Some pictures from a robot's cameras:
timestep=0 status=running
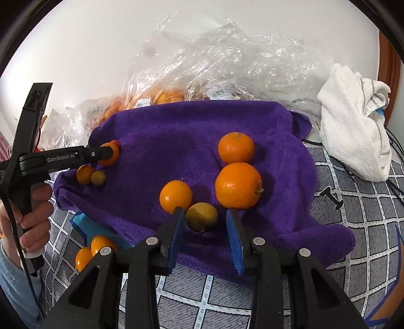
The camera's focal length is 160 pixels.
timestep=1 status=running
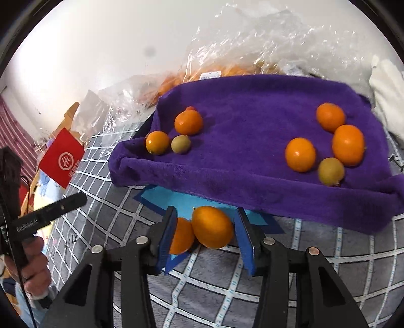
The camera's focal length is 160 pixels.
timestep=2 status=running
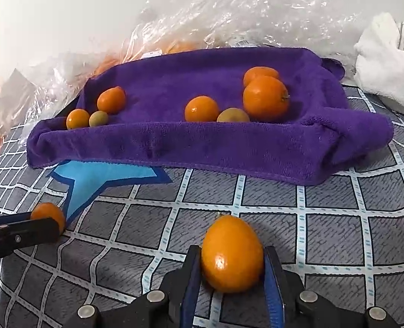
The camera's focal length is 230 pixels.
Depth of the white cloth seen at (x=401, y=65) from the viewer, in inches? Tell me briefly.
About 6.4 inches from the camera.
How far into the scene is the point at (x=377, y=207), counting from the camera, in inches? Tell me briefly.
Close to 4.7 inches.
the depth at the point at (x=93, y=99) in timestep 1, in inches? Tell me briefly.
Around 16.2 inches.
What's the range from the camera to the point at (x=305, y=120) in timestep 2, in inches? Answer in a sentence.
I'd estimate 5.7 inches.
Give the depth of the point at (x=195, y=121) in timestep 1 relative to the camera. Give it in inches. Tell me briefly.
Estimated at 8.0 inches.
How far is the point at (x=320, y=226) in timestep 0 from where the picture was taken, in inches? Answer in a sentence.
I'd estimate 3.2 inches.
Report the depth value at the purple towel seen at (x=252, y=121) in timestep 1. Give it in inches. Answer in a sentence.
The purple towel seen at (x=252, y=121) in timestep 1 sits about 7.7 inches away.
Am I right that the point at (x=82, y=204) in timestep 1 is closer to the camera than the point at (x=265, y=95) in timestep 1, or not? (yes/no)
yes
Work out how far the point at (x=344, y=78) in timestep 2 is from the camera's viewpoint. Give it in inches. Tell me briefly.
Approximately 10.4 inches.
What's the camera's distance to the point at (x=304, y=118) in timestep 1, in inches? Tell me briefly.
6.7 inches from the camera.
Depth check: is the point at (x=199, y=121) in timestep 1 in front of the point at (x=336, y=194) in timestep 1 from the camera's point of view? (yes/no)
no
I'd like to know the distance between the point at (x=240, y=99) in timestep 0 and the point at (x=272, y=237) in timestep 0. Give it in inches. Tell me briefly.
About 8.4 inches, straight-line.
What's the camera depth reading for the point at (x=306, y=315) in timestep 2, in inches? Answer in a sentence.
It's about 2.4 inches away.
